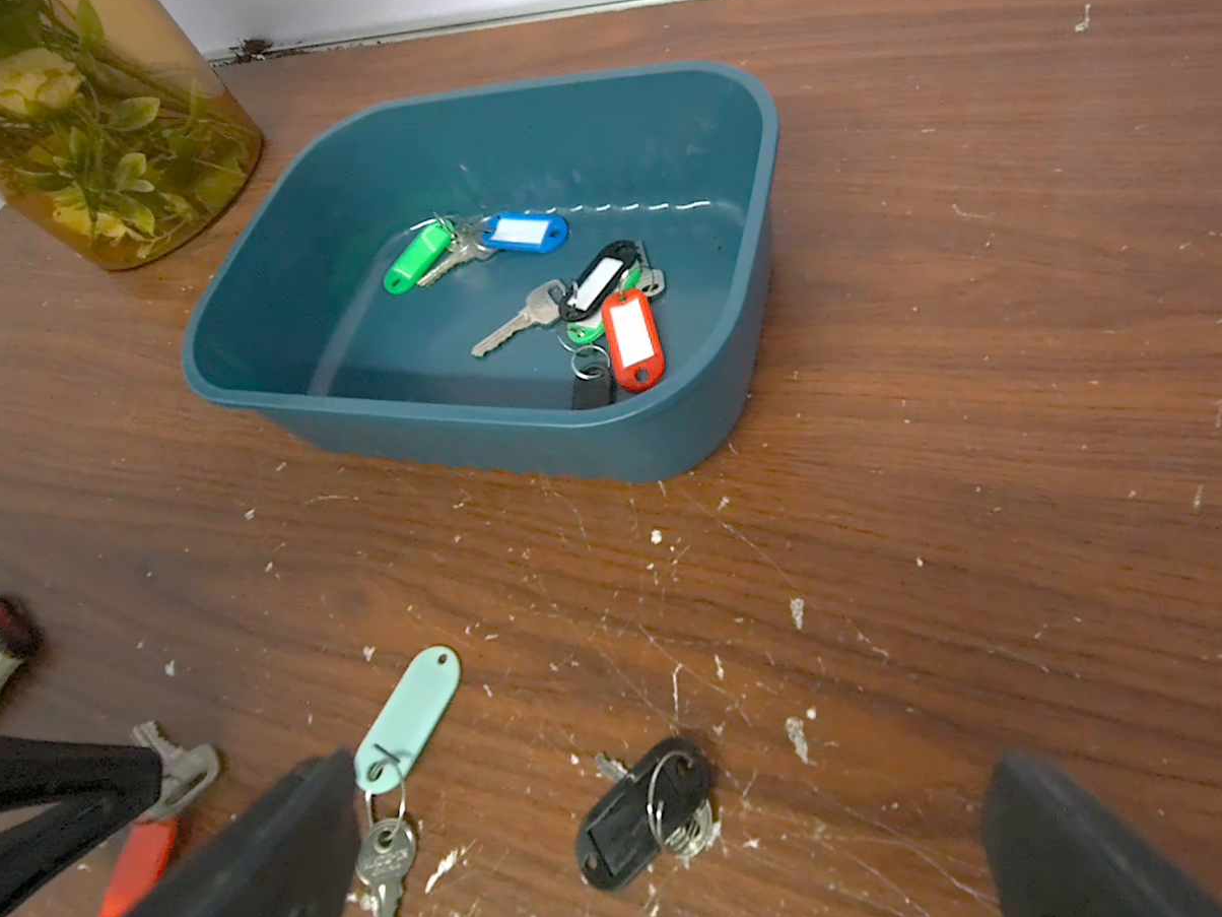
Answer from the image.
If the black-tagged key at <616, 849> slid into the amber vase, which way would the amber vase get knocked from the camera's view, right or left?
Answer:
left
If the green-tagged key at <433, 240> were nudged slightly to the right from the camera's view, would the green-tagged key at <433, 240> and the amber vase end up closer together or further apart?
Answer:
further apart
To set a block down between the green-tagged key at <433, 240> and the red-tagged key at <629, 312> in the image, which side of the red-tagged key at <629, 312> should it go on, right or left?
Answer:
left
Copying the photo's arrangement of the black-tagged key at <616, 849> and the green tag at <386, 756> onto a shelf, which side would the black-tagged key at <616, 849> occupy, left or right?
Answer:
right
Suppose the black-tagged key at <616, 849> and the amber vase traded containers that were each made to measure. Which would end up with spare room, the black-tagged key at <616, 849> or the amber vase?
Answer:
the black-tagged key
If the green-tagged key at <433, 240> and the black-tagged key at <616, 849> were lined up directly in front of the lens without changing how far each is from it, which would be at least partly hidden, the black-tagged key at <616, 849> or the green-tagged key at <433, 240>?
Answer:
the green-tagged key
